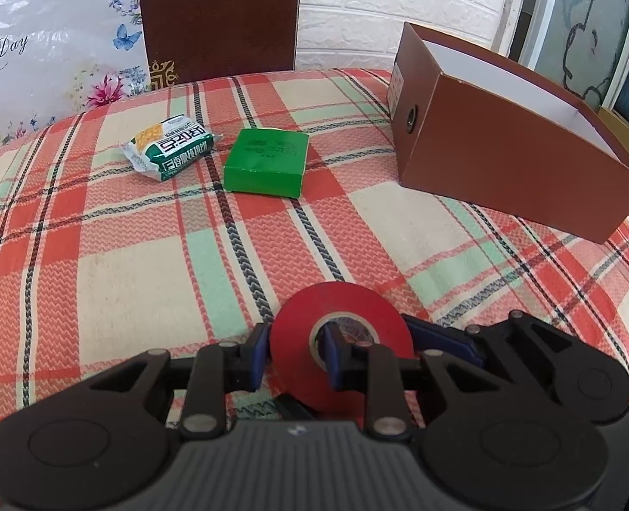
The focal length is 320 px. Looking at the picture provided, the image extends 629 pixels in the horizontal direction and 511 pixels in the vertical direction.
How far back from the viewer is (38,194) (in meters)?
0.192

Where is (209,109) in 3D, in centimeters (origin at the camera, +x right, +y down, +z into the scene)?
(-10.3, -14.7, 28.5)

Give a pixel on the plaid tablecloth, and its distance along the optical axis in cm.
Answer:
[132,280], 16.3 cm

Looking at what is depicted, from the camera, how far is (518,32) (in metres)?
0.470

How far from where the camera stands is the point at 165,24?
27.2 cm

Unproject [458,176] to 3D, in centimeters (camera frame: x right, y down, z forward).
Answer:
(11.3, -6.1, 22.8)

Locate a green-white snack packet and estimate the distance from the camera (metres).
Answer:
[171,147], 0.212 metres

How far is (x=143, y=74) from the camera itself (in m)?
0.306

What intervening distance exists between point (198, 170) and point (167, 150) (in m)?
0.030

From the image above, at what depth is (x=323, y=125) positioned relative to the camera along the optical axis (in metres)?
0.285

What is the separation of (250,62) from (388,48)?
0.238 m

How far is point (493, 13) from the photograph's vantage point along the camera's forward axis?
429 mm

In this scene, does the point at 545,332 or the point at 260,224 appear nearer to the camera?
the point at 545,332

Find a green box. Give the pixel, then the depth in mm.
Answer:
[268,160], 216 mm

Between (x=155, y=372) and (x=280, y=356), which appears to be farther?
(x=280, y=356)

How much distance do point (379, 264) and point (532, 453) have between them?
0.153 metres

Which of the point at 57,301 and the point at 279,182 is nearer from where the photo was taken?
the point at 57,301

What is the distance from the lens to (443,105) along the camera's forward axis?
0.183 meters

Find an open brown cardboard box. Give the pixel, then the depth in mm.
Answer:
(511, 151), 197 mm

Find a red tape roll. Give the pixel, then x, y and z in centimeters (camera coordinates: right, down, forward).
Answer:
(338, 297), at (1.1, 1.9, 14.7)

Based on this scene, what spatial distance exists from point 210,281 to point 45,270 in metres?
0.117

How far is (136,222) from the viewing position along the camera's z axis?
191mm
